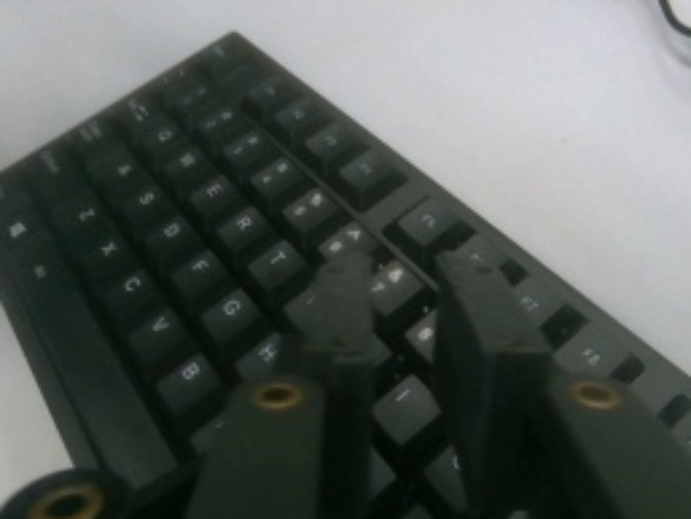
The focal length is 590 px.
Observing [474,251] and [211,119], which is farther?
[211,119]

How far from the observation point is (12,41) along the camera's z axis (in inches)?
11.97

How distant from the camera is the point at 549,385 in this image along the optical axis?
0.071 meters

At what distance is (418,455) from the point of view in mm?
132

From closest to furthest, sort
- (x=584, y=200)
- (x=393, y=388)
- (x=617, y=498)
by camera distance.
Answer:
1. (x=617, y=498)
2. (x=393, y=388)
3. (x=584, y=200)

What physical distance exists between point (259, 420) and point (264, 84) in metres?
0.173

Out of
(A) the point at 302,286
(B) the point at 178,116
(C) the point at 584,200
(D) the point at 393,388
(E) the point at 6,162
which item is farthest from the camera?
(E) the point at 6,162

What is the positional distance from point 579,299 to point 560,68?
4.85 inches

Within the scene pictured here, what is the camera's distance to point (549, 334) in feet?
0.468

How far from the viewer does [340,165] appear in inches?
7.36

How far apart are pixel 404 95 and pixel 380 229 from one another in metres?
0.085

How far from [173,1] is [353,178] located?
0.188m

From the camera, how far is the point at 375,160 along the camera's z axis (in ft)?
0.604

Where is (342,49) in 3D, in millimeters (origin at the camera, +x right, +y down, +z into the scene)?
(-1, -93, 259)

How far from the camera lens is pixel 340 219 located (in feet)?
0.574

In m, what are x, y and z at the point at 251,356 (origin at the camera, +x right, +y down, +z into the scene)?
(-0.024, 0.025, 0.153)

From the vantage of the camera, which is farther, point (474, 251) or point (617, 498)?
point (474, 251)

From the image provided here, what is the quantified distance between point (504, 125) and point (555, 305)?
0.312 feet

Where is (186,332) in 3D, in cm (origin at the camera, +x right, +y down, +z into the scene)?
(-4.4, 2.0, 16.3)

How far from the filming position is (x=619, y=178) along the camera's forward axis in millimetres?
195

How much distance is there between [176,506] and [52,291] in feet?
0.445

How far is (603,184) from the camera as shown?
0.637 feet

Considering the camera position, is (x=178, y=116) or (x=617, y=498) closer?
(x=617, y=498)
